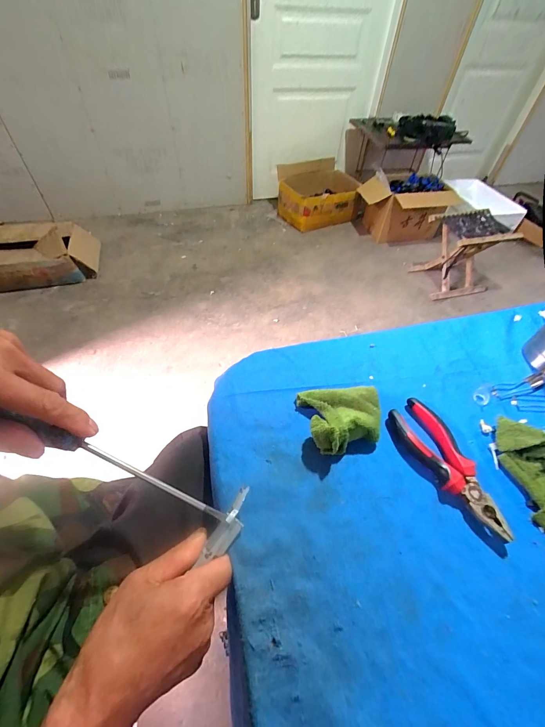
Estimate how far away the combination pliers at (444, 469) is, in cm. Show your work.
Edges: (395, 409), (505, 542)
Physical span parallel to the image plane ≈ 19.3 cm
Span in pixels = √((505 - 395)² + (542 - 409)²) = 173 px
Focal length ≈ 310 px
Depth = focal length · physical span / span in pixels = 310 · 19.3 / 173 = 34.6 cm
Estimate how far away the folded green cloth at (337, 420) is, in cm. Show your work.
Edges: (295, 406), (380, 406)
Physical span parallel to the image plane ≈ 10.0 cm
Span in pixels = 380 - 295 = 85 px
Depth = focal length · physical span / span in pixels = 310 · 10.0 / 85 = 36.5 cm
